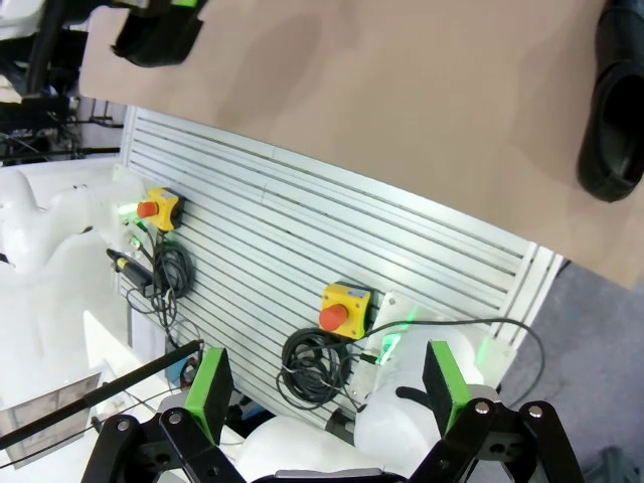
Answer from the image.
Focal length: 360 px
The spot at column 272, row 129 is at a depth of 50 cm.
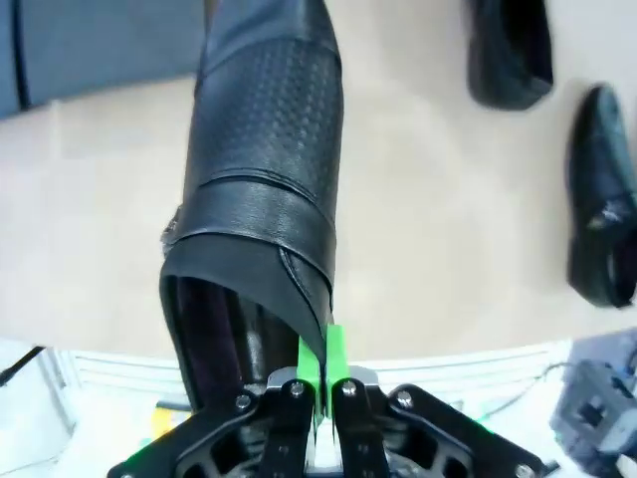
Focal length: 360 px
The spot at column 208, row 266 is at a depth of 11 cm.
